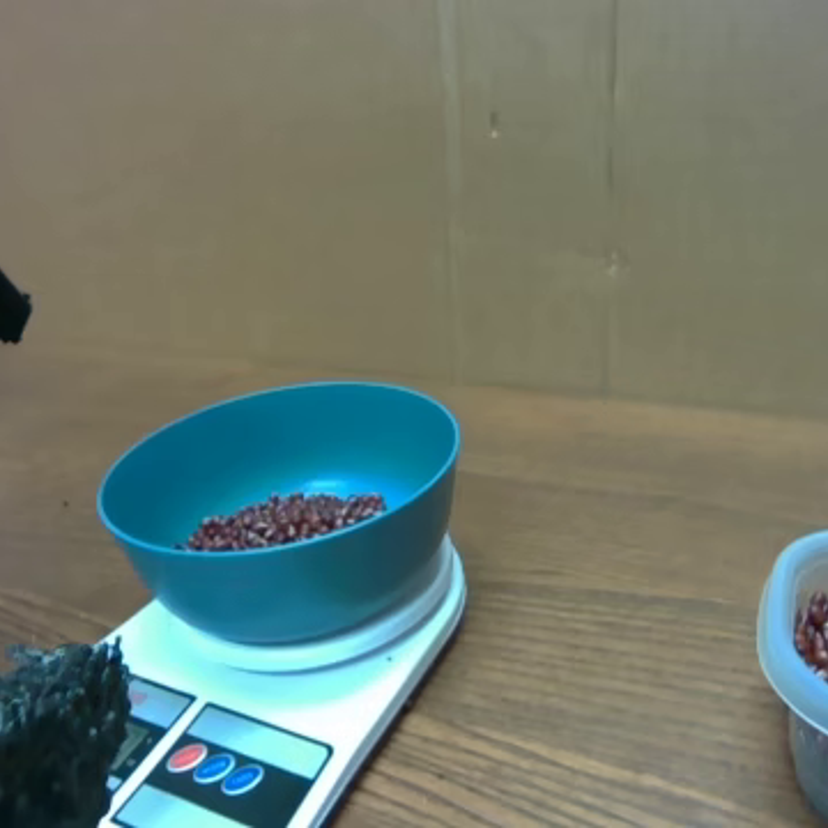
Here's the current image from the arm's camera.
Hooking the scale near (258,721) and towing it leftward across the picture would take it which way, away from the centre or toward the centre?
away from the centre
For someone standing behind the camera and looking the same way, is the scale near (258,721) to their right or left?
left
